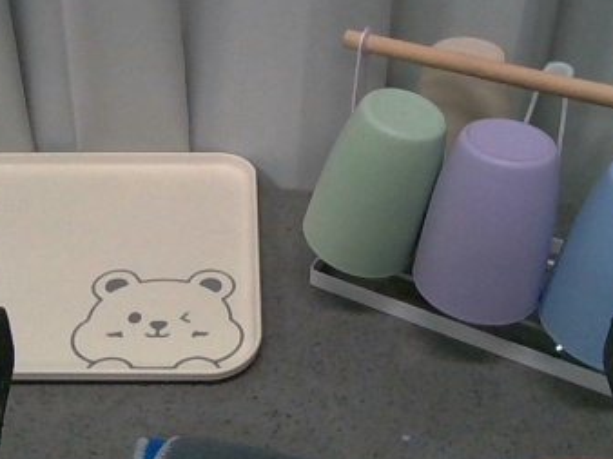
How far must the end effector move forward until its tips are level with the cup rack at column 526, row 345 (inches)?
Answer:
10.3 inches
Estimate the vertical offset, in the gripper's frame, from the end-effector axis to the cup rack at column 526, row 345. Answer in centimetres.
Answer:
down 25.8 centimetres
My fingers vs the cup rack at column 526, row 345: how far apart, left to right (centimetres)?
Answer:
right 17.7 centimetres
